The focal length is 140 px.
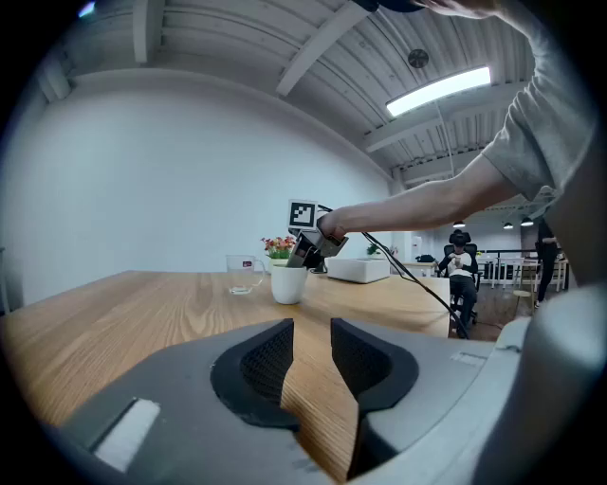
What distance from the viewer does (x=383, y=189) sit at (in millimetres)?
2625

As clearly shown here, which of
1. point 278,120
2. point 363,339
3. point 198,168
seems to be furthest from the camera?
point 278,120

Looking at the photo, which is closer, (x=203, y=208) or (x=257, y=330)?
(x=257, y=330)

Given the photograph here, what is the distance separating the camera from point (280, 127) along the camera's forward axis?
1341 millimetres

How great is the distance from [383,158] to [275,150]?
250.0 cm

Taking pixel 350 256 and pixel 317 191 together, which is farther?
pixel 350 256

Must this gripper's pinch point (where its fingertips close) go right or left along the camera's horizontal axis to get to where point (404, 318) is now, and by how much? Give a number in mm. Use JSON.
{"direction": "right", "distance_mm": 171}

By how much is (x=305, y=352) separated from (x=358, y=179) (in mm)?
2436

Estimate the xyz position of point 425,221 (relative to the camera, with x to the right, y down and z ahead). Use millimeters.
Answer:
(227, -41, 223)

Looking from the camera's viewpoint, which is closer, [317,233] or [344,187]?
[317,233]

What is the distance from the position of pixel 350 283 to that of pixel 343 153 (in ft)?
6.933

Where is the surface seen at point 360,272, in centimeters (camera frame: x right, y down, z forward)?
(20.8, 11.2, 51.1)

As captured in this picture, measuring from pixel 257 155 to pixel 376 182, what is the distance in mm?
2219

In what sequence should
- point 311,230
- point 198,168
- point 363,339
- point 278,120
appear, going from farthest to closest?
1. point 278,120
2. point 198,168
3. point 311,230
4. point 363,339

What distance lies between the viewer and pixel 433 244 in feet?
10.838

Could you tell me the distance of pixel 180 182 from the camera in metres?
0.862

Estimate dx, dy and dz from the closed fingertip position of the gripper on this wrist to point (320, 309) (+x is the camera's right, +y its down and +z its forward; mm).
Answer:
(22, 84, 167)

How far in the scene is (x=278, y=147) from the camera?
1335mm

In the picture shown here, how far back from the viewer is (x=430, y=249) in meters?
3.383

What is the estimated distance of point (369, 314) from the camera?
0.812 feet

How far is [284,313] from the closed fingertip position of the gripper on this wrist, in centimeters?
17.1

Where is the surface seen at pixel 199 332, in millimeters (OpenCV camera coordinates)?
(-145, 124, 150)

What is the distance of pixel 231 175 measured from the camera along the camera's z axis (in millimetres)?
1095

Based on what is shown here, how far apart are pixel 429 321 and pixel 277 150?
5.498 ft

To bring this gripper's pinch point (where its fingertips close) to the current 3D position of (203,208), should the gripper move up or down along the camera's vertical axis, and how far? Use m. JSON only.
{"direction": "up", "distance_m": 0.322}

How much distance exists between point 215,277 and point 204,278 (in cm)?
5.9

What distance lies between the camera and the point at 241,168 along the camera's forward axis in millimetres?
1137
